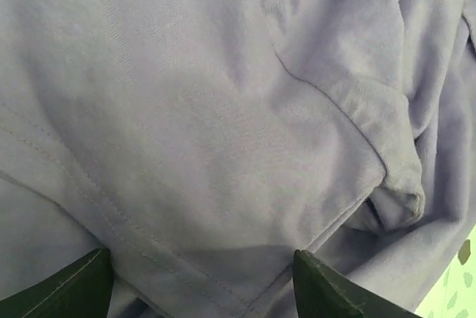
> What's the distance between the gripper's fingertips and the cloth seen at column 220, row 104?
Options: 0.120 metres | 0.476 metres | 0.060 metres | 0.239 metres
0.060 metres
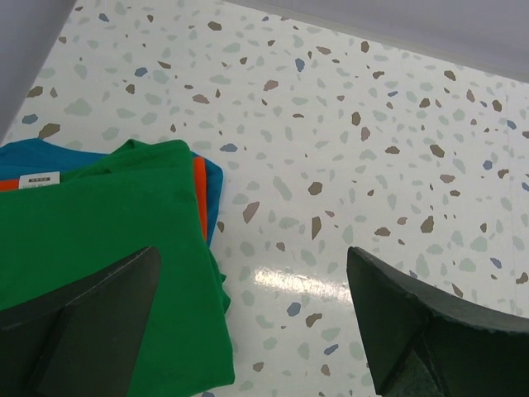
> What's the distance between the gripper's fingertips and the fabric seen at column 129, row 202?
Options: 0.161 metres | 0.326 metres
0.161 metres
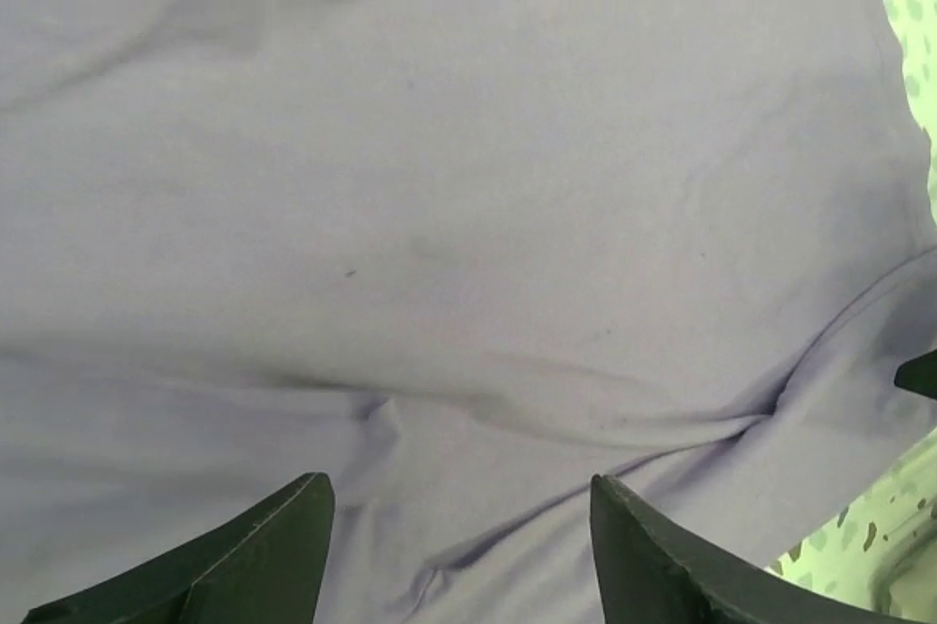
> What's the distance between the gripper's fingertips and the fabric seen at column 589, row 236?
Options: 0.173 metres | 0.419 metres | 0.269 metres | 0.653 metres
0.173 metres
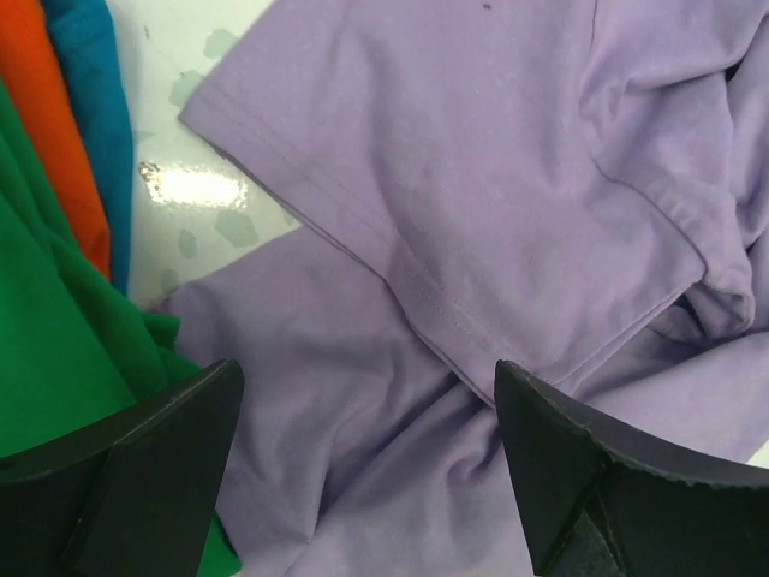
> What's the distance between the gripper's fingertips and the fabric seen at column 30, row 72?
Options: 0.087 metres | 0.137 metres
0.137 metres
